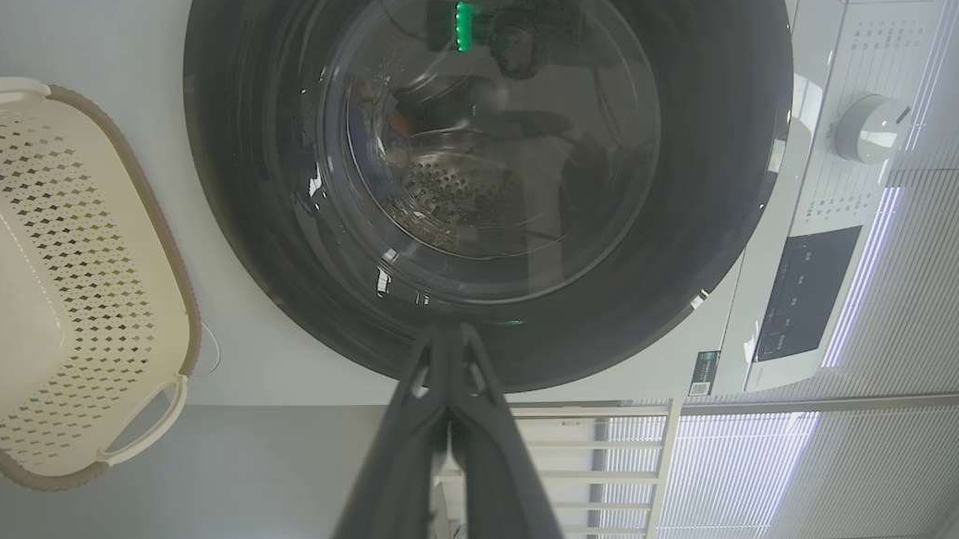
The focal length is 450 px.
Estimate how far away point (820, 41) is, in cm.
34.6
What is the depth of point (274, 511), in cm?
88.0
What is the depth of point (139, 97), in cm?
39.2
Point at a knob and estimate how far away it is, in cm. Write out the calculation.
Position in the image: (878, 119)
Edge pixels: (862, 161), (884, 97)
Apparent size = √((884 − 862)² + (161 − 97)²) = 68 px
True size ≈ 5.4 cm
Distance = focal length × true size / apparent size = 450 × 5.4 / 68 = 35.7 cm
